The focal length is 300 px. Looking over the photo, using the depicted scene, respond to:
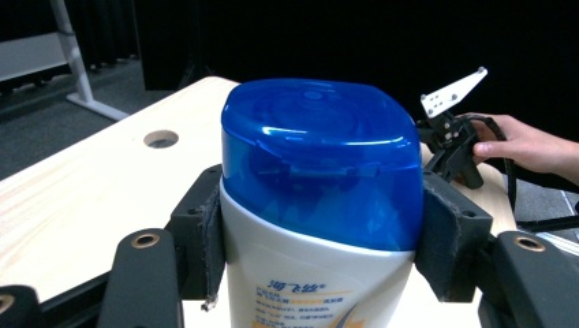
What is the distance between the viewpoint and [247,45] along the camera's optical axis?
4.414ft

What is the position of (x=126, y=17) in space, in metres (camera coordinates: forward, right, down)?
(2.002, -1.112, -1.002)

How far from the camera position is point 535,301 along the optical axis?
0.050 meters

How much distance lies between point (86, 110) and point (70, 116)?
0.090 m

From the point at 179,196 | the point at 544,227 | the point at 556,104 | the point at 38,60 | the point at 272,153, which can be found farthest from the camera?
the point at 38,60

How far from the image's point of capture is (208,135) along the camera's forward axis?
0.469 m

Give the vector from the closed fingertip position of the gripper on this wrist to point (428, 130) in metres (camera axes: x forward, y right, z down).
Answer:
(0.337, 0.201, -0.059)

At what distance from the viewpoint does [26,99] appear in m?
1.611

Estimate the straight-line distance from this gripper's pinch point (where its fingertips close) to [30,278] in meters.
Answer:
0.298

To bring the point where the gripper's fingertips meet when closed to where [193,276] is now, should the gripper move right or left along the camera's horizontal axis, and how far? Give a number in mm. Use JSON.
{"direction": "left", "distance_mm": 33}

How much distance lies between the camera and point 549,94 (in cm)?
80.8

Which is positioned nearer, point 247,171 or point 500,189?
point 247,171

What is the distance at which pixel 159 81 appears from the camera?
1563 mm

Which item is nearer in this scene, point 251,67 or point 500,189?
point 500,189

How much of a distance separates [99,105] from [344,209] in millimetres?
1885

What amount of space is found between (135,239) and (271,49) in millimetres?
1319

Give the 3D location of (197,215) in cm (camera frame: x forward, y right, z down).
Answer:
(7.0, -2.2, 1.2)

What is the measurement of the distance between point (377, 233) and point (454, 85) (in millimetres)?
393

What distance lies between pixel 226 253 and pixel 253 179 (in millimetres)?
30

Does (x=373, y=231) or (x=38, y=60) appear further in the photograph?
(x=38, y=60)

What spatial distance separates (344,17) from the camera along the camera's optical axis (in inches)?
40.62

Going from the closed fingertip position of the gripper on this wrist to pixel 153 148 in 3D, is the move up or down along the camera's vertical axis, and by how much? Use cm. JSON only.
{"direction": "up", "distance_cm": 3.1}

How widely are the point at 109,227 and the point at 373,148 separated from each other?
1.094ft

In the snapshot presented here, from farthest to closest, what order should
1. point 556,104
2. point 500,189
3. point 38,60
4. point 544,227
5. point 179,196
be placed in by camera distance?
point 38,60 → point 544,227 → point 556,104 → point 500,189 → point 179,196

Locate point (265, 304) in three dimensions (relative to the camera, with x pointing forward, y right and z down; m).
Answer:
(0.079, -0.006, 0.037)

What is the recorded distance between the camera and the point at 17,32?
51.65 inches

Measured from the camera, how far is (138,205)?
0.343 metres
